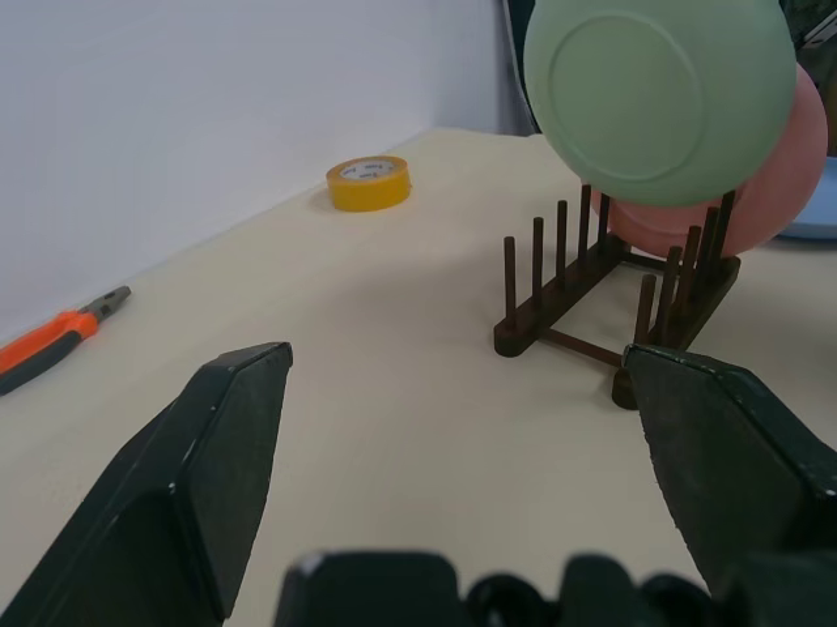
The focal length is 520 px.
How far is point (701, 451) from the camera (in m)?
0.078
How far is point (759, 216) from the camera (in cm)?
34.8
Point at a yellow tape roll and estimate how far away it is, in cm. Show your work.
Location: (370, 183)
Edge pixels: (329, 192), (409, 176)
Span in pixels = √((409 − 329)² + (192 − 176)²) = 82 px
Actual span ≈ 10.1 cm
Depth = focal length × actual span ÷ span in pixels = 520 × 10.1 ÷ 82 = 64.0 cm
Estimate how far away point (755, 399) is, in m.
0.071
